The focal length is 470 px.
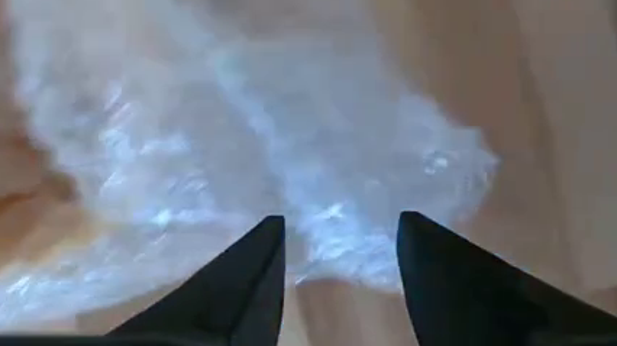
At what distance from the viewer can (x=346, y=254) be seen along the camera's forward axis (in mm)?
210

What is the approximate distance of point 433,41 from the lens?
213 mm

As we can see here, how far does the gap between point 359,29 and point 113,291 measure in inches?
6.29

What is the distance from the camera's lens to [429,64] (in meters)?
0.21

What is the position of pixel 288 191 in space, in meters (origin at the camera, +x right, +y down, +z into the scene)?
(-0.009, 0.008, 0.209)

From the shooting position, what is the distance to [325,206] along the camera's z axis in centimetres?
21.0

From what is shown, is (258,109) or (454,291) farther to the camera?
(258,109)

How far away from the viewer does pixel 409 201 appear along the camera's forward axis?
0.701 feet

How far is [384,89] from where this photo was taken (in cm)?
21.2

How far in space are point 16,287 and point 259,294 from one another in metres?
0.18

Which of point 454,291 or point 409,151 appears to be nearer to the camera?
point 454,291

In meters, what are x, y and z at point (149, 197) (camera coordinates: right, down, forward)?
(-0.069, 0.011, 0.203)

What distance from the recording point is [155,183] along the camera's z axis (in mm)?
204

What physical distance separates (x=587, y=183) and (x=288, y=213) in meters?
0.14

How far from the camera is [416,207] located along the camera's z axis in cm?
21.4

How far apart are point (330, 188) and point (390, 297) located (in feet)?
0.18

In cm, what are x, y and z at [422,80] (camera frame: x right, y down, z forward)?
(5.2, -4.2, 21.3)

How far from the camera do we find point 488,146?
216mm

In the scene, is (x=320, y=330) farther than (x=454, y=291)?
Yes

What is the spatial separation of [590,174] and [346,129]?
0.12 meters

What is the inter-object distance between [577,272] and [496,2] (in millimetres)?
131
